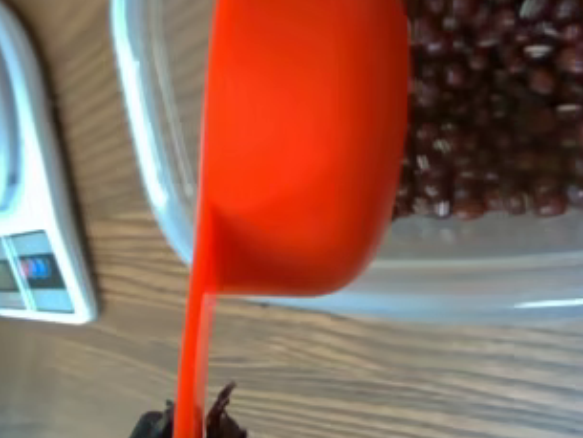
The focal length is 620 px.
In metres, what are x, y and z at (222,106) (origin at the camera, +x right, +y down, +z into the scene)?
(-0.010, -0.017, 0.092)

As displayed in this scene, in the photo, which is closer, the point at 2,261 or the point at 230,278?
the point at 230,278

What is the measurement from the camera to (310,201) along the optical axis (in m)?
0.10

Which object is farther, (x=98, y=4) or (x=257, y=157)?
(x=98, y=4)

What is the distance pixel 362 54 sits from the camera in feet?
0.31

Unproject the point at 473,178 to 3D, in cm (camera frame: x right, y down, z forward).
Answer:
(4.5, -1.0, 16.3)

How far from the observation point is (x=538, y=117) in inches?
5.91

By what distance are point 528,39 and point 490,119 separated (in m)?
0.02

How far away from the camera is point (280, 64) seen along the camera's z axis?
0.303 ft

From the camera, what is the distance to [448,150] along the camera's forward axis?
6.53 inches

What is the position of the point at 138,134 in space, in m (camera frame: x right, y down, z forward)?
(-0.046, -0.025, 0.181)

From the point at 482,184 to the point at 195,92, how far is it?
86mm

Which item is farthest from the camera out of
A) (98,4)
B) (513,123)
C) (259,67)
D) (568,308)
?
(98,4)

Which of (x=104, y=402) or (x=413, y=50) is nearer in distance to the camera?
(x=413, y=50)

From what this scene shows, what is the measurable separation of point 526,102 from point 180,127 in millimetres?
93

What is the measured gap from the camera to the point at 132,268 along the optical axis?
338 millimetres

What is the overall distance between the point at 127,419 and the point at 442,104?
29.9 cm

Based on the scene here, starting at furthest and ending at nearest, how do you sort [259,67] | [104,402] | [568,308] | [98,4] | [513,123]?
[104,402] → [98,4] → [568,308] → [513,123] → [259,67]

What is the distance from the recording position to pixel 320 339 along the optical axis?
254mm

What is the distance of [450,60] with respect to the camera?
0.16 meters

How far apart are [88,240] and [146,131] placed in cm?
20.5

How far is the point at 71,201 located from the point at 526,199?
0.940ft

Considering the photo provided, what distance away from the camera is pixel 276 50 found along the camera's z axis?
0.302 ft
